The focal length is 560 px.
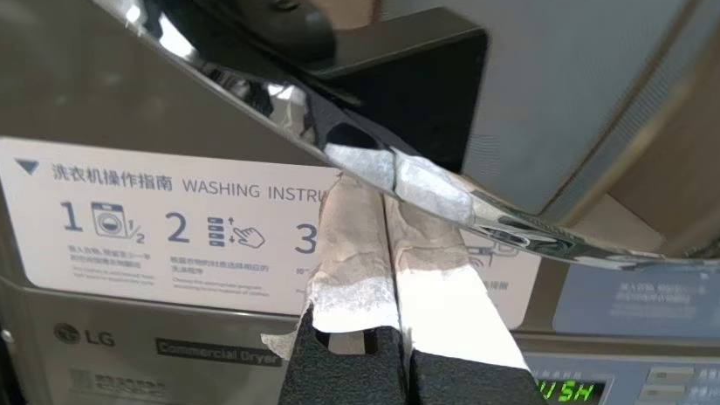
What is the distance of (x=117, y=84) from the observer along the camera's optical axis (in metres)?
0.263

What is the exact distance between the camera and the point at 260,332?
332mm

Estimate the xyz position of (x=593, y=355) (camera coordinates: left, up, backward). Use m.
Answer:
(-0.135, -0.089, -0.338)

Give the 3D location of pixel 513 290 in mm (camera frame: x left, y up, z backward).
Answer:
(-82, -47, -313)

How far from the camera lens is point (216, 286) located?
1.040 ft

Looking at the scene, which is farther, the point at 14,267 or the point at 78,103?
the point at 14,267

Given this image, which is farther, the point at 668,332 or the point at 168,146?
the point at 668,332

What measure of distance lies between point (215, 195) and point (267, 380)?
0.131m

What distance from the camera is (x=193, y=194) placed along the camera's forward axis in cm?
28.8

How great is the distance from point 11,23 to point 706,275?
0.366 m

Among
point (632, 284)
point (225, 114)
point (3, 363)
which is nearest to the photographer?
point (225, 114)

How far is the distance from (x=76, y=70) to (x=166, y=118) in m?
0.046

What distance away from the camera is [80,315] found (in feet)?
1.102

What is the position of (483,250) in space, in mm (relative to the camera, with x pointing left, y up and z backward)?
(-63, -25, -299)

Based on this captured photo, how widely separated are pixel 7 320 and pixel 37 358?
0.102 ft

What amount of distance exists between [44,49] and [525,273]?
26.1 centimetres

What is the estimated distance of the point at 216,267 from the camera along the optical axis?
310 millimetres

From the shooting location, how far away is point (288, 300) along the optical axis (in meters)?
0.321

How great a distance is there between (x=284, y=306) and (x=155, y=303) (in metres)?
0.075

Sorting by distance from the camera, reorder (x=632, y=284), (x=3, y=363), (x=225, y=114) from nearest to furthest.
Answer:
(x=225, y=114) < (x=632, y=284) < (x=3, y=363)

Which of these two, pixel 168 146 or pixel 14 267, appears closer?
pixel 168 146

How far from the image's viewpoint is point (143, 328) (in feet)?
1.104

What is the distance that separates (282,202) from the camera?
288 mm
